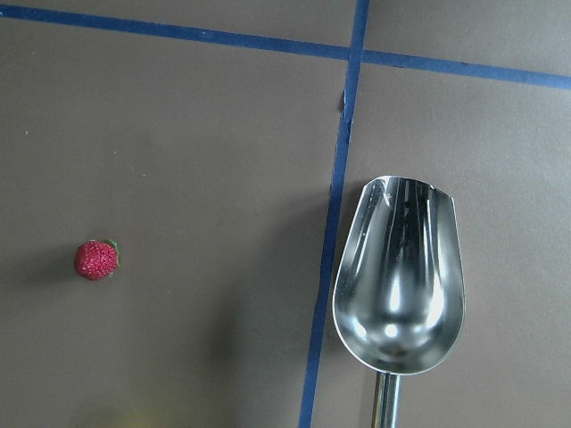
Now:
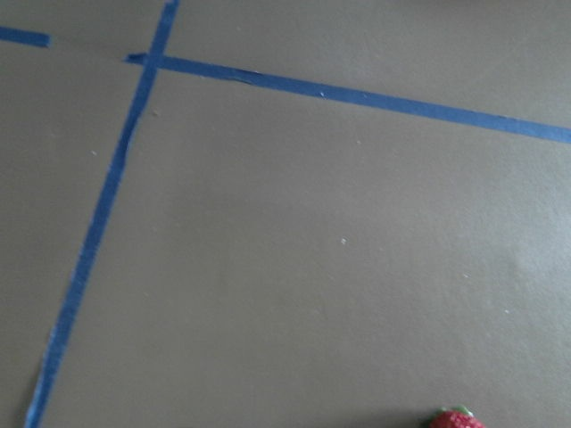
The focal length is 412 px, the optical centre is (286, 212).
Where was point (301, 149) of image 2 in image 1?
out of view
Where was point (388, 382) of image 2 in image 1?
[63, 227]
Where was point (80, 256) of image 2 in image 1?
out of view
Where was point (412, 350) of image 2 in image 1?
[78, 205]
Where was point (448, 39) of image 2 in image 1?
out of view
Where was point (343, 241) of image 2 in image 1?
[26, 132]
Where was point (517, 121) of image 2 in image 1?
[157, 25]
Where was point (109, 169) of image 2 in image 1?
out of view
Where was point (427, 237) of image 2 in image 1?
[87, 126]
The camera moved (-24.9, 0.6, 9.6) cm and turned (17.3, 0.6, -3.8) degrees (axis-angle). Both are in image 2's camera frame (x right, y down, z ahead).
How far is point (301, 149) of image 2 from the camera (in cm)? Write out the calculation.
Match in image 1: out of view, so can't triangulate
Depth ≈ 25.8 cm
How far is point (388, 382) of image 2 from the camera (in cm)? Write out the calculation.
Match in image 1: (63, 227)
Lens distortion: small
With the camera's turn undone = (63, 227) rotated by (-17.3, -0.6, 3.8) degrees = (40, 341)
Disparity in x = 40 − 388 = -348 px
Pixels from centre = 40 − 286 = -246 px
Depth = (focal length × move right − pixels from centre × move ahead) / disparity = (412 × (-24.9) − (-246) × 9.6) / (-348) = (-10258.8 − (-2361.6)) / (-348) = -7897.2 / (-348) = 22.7 cm
